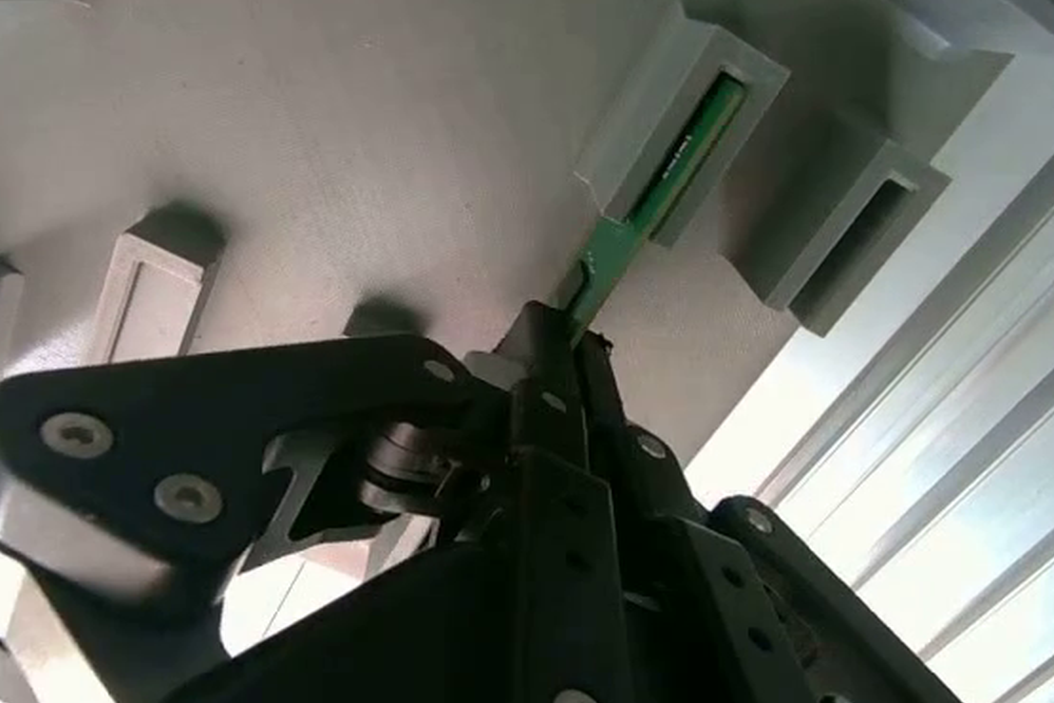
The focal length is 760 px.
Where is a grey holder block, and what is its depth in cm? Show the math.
Pixel: (688, 52)
Endpoints: (622, 219), (734, 34)
Apparent size = √((734 − 622)² + (219 − 34)²) = 216 px
Physical size ≈ 3.4 cm
Depth = focal length × physical size ÷ apparent size = 760 × 3.4 ÷ 216 = 12.0 cm
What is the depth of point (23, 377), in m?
0.078
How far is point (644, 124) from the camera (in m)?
0.133
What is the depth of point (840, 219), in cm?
13.4
